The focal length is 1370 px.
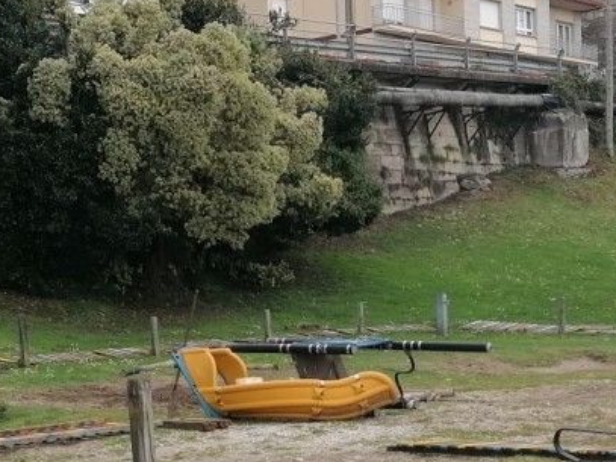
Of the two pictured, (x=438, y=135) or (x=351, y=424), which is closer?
(x=351, y=424)

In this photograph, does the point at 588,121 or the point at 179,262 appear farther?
the point at 588,121

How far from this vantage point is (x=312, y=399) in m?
13.8

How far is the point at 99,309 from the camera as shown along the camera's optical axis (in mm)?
27645

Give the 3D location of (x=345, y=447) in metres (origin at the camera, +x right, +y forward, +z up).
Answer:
(0.33, 11.82, -1.88)

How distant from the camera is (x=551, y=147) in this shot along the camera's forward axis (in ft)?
144

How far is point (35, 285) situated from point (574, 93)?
74.8 feet

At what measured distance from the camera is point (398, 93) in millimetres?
39834

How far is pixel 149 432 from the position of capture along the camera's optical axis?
7.47 metres

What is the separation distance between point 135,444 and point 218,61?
760 inches

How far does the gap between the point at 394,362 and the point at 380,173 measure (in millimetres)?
19026

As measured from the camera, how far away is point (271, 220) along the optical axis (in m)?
28.1

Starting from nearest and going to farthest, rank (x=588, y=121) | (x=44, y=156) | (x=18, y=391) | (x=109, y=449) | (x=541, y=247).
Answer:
(x=109, y=449) → (x=18, y=391) → (x=44, y=156) → (x=541, y=247) → (x=588, y=121)

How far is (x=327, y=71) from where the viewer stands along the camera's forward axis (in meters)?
32.3

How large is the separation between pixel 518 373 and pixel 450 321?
8764 mm

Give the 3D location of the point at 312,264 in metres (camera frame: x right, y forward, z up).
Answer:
(0.13, 33.16, -0.81)

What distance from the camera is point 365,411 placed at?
14083 millimetres

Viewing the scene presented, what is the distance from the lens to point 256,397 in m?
13.9

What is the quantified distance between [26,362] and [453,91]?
23.9 metres

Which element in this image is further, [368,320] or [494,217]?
[494,217]

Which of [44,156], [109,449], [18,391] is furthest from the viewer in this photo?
[44,156]

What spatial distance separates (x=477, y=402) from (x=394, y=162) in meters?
25.3

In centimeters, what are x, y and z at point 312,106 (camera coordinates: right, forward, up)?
(12, 3002, 269)
